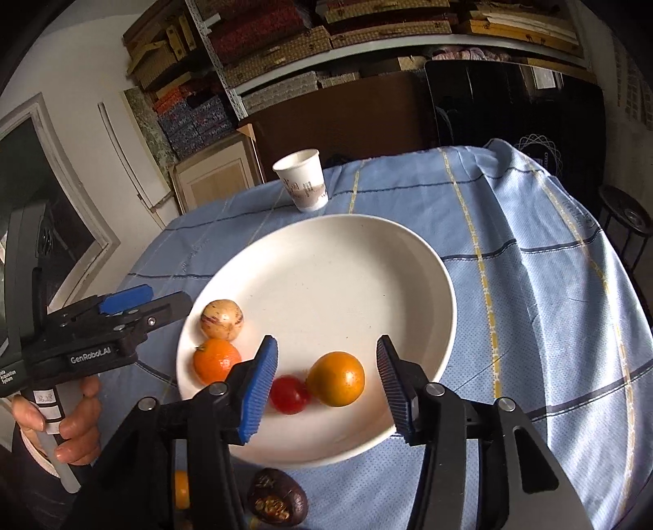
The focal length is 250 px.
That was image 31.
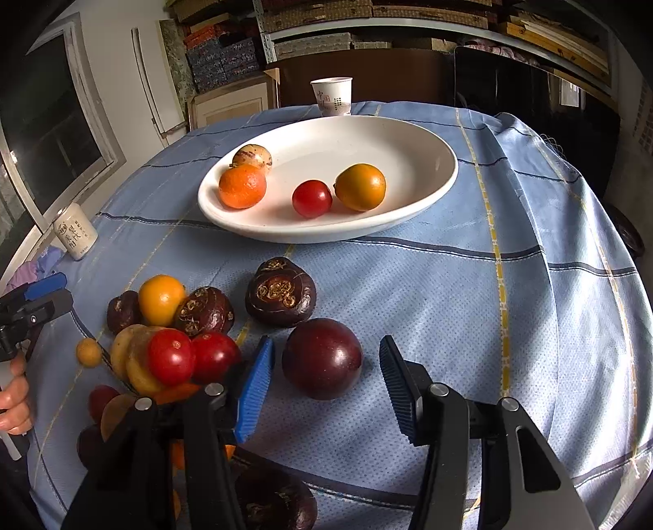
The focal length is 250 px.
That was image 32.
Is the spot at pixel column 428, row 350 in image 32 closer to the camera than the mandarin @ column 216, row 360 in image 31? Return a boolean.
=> true
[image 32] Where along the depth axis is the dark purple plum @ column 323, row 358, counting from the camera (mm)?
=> approx. 104 mm
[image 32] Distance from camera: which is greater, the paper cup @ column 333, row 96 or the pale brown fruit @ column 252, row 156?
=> the paper cup
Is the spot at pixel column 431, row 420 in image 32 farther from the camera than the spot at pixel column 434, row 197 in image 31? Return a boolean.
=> false
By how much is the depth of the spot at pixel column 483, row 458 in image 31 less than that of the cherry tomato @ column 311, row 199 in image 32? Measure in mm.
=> 128 mm
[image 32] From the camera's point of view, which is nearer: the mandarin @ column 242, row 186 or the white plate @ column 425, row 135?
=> the mandarin
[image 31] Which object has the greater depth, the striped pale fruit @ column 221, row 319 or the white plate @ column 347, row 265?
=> the white plate
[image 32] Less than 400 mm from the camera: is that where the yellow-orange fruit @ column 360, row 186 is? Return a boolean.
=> true
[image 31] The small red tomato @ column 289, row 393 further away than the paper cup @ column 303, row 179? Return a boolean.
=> false
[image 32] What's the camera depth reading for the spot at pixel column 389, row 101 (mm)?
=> approx. 951 mm
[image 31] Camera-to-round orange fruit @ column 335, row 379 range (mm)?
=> approx. 145 mm
